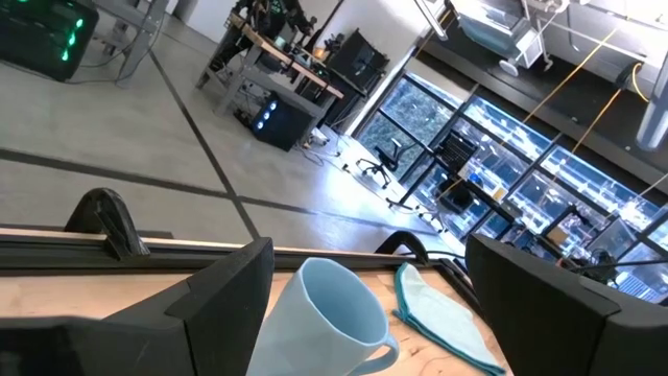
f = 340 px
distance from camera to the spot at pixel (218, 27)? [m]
It's about 5.231 m away.
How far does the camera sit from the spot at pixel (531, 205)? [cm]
453.1 cm from the camera.
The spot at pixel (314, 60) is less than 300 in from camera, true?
Yes
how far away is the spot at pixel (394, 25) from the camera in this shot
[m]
Its depth is about 5.194 m.
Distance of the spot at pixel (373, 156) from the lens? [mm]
Roughly 5742 mm.
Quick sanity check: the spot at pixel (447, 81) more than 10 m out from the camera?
No
